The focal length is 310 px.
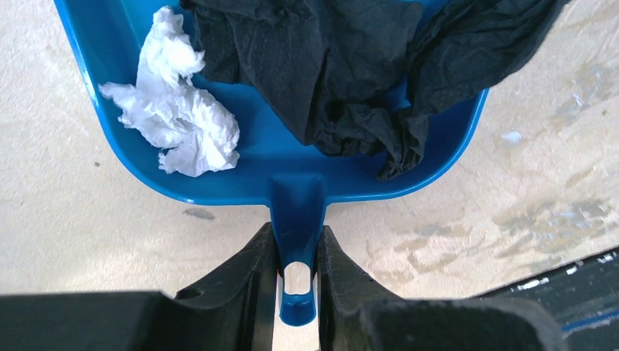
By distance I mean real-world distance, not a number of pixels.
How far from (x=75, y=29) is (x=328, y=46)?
0.212 feet

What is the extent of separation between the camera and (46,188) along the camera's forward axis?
13.7 cm

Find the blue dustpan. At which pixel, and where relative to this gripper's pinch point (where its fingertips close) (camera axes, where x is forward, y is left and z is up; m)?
(277, 157), offset (-0.022, 0.007, 0.033)

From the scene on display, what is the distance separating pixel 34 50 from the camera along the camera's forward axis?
10.8cm

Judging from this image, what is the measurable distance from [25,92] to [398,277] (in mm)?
195

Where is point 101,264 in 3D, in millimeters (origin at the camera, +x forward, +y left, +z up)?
(163, 112, -45)

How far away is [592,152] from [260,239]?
16.1cm

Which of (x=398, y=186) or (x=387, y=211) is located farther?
(x=387, y=211)

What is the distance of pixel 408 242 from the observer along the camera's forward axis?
0.171 m

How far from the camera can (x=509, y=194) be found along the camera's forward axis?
159 millimetres

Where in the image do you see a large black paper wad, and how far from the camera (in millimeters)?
(351,66), 89 millimeters

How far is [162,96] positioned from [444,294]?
0.192m

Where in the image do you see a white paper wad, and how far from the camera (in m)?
(178, 117), 0.101 m

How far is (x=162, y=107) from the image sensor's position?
96 millimetres

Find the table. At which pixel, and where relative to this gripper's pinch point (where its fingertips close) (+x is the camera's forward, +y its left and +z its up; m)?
(65, 212), offset (-0.004, 0.108, 0.008)

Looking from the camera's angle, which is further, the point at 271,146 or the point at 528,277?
the point at 528,277

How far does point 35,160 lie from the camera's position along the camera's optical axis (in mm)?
130

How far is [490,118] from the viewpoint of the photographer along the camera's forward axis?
0.135 m

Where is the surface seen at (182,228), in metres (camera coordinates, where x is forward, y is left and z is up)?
(0.155, 0.065, -0.025)

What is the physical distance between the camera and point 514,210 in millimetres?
165

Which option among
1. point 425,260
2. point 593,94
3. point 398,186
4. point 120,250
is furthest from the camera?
point 425,260
